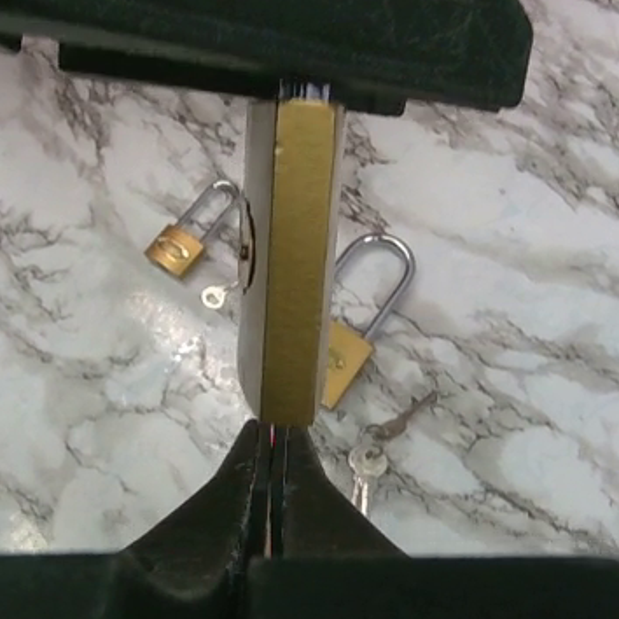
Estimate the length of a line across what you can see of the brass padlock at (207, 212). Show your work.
Actual size ≈ 7.5 cm
Edges: (161, 267), (233, 183)
Size in the image = √((233 − 161)² + (267 − 183)²) = 111 px
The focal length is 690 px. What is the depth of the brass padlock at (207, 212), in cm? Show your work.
Distance from the camera = focal length × actual size / size in the image = 690 × 7.5 / 111 = 46.6 cm
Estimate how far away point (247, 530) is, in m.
0.089
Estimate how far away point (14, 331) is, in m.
0.432
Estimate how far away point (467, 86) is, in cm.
9.8
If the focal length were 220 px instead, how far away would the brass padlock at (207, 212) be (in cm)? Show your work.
Distance from the camera = focal length × actual size / size in the image = 220 × 7.5 / 111 = 14.9 cm
